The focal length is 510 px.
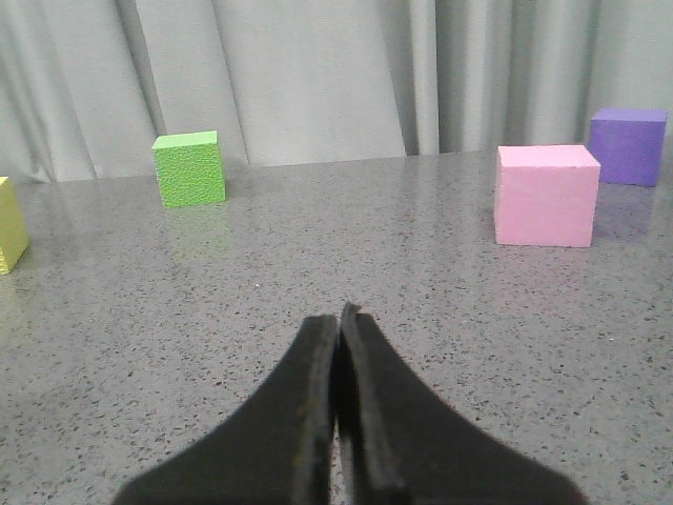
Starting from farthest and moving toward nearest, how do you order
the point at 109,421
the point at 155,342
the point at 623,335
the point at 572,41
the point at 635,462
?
the point at 572,41
the point at 155,342
the point at 623,335
the point at 109,421
the point at 635,462

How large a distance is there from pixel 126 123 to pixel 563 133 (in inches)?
20.76

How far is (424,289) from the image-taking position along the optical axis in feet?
1.063

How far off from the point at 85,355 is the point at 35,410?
4.4 cm

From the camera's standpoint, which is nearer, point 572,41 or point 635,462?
point 635,462

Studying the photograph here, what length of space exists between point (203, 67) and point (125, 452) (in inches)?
18.41

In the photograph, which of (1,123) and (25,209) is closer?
(25,209)

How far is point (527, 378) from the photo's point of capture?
0.240m

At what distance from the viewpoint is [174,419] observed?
9.08 inches

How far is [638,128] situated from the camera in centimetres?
46.2

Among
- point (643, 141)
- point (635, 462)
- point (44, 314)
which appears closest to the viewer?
point (635, 462)

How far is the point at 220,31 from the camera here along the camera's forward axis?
57.9cm

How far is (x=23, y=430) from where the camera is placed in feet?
0.758

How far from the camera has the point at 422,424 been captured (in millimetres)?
73

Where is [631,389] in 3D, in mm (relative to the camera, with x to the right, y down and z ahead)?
(129, 71, 229)

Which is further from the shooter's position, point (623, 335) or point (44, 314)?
point (44, 314)

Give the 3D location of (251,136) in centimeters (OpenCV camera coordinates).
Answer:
(-10.3, -11.2, 62.4)

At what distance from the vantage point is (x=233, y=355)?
0.272m

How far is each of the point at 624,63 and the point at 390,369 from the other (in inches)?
26.61

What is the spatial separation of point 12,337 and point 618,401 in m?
0.323

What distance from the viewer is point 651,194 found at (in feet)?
1.494

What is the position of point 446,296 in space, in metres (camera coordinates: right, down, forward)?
(0.066, 0.041, 0.314)

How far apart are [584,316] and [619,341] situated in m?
0.026
